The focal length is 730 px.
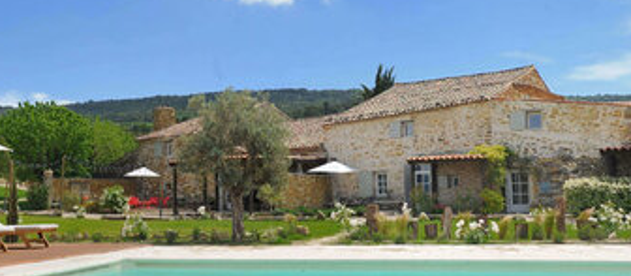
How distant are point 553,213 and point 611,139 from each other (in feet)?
34.6

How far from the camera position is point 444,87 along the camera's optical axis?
1191 inches

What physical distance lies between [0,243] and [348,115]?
19.9 meters

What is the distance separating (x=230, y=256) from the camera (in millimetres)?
12532

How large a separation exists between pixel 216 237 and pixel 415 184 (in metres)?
13.6

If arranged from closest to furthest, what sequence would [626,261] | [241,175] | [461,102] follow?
[626,261]
[241,175]
[461,102]

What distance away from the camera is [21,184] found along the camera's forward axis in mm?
48965

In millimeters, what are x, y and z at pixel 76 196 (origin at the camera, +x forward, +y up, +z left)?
(30774, -2496, 10261)

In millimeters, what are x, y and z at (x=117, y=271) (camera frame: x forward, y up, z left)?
(11546, -2128, 3168)

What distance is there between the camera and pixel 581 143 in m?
24.9

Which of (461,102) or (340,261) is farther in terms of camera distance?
(461,102)

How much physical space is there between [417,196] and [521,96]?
5.36 m

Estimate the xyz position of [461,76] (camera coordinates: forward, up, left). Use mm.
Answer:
(30964, 2603, -6058)

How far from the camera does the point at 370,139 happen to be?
30.2 m

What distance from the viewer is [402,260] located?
11.6 metres

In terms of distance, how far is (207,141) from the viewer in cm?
1573

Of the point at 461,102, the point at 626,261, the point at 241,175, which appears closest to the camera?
the point at 626,261

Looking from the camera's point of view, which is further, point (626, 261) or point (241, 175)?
point (241, 175)

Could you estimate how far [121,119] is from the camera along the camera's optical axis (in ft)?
244

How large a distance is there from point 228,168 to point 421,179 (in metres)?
13.7

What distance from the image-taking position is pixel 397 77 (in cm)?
5040

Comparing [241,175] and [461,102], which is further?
[461,102]

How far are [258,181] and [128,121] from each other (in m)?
59.3
